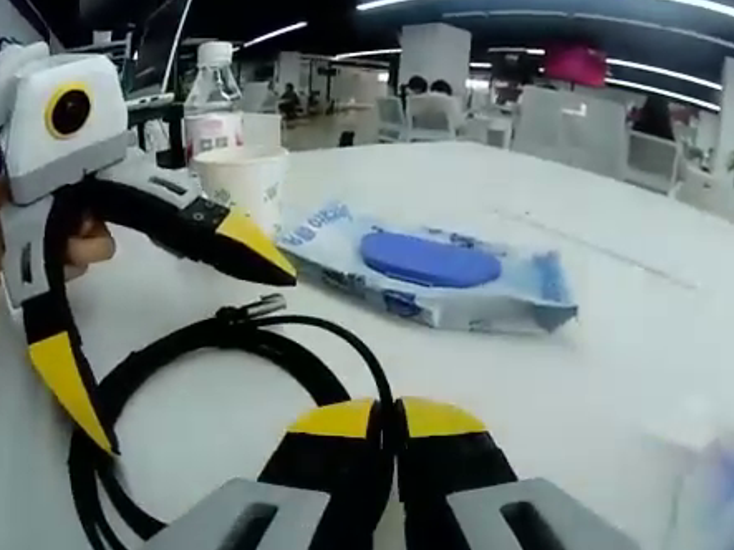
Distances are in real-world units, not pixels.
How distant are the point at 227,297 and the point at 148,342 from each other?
6.6 cm

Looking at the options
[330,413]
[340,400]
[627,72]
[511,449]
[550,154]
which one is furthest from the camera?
[627,72]

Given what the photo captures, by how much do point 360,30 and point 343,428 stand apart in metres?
5.56

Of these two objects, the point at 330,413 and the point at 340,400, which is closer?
the point at 330,413

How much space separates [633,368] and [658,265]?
0.21 meters

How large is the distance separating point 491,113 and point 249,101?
261.7cm

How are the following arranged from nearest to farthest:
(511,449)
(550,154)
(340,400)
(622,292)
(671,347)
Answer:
1. (511,449)
2. (340,400)
3. (671,347)
4. (622,292)
5. (550,154)

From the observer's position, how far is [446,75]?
4.29 metres

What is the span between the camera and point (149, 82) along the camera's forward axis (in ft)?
1.84

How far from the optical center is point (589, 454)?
12.2 centimetres

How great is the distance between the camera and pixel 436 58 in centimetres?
421.3

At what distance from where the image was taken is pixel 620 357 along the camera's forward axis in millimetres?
177

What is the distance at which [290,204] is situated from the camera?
1.344 feet

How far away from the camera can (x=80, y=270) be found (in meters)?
0.16

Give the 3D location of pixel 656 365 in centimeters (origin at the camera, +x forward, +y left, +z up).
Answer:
(16.5, -18.4, -6.4)

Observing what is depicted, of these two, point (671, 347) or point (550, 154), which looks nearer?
point (671, 347)

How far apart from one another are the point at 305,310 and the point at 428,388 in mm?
94

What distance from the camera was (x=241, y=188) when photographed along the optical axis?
22.6 cm

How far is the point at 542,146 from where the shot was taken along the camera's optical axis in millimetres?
1200

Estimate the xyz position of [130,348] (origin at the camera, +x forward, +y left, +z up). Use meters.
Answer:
(0.173, 0.141, -0.047)

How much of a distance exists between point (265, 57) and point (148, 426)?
5.88m

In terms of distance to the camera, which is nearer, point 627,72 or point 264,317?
point 264,317

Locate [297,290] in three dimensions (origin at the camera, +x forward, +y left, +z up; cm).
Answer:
(24.3, 4.8, -1.1)
